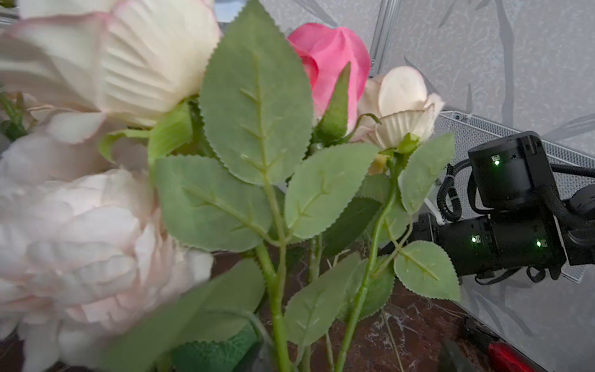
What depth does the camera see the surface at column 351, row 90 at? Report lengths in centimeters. That's 16.3 centimeters.
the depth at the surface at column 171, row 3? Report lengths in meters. 0.116 meters or so.
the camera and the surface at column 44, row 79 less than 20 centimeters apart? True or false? True.
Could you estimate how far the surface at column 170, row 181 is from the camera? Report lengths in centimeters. Depth: 12.7 centimeters.
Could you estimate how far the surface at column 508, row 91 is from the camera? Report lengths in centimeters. Close to 62.0 centimeters.
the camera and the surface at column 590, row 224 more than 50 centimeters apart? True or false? False.
